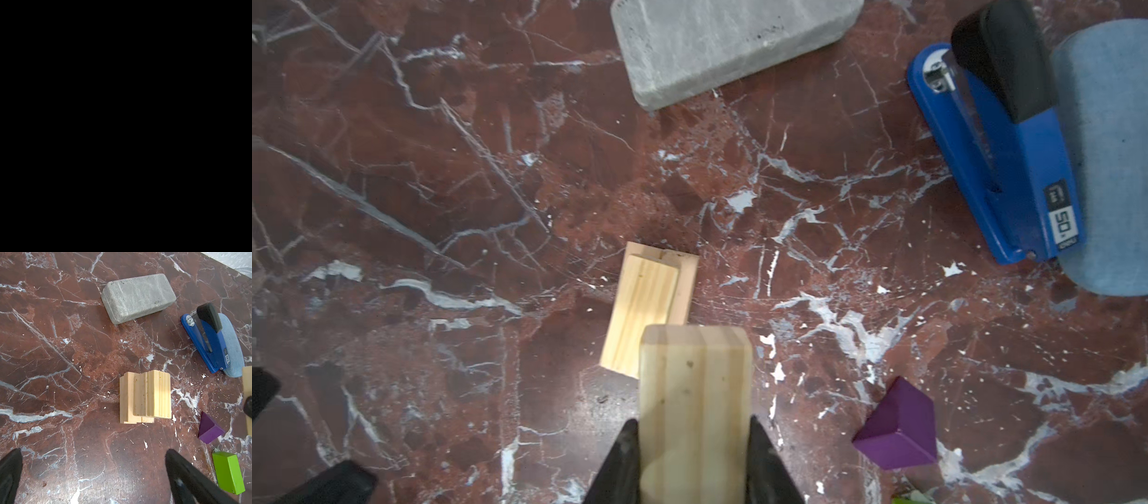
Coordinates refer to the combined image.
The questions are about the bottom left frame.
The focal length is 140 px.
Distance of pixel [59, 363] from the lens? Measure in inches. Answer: 8.3 inches
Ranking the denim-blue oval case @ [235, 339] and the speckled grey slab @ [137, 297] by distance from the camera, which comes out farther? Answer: the denim-blue oval case
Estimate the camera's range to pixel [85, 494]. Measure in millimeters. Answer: 195 millimeters
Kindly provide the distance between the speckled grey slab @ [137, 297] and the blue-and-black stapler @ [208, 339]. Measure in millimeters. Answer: 199 millimeters
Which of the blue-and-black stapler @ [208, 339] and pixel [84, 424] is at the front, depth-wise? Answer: pixel [84, 424]
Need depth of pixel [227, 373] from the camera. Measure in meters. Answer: 0.407 meters
